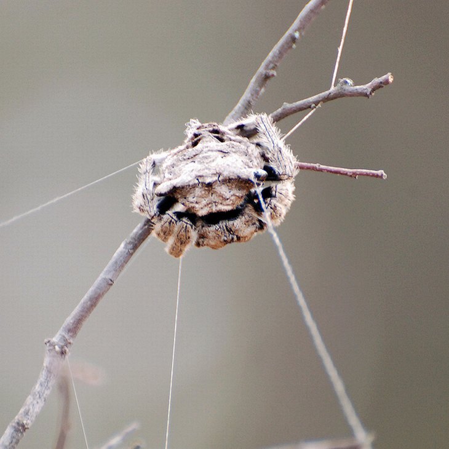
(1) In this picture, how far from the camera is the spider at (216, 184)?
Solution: 0.102 meters
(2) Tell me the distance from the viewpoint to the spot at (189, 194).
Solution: 0.103 meters
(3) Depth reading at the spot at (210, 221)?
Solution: 0.104 meters
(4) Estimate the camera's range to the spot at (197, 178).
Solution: 0.103 meters
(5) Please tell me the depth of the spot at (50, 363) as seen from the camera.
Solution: 0.101 meters
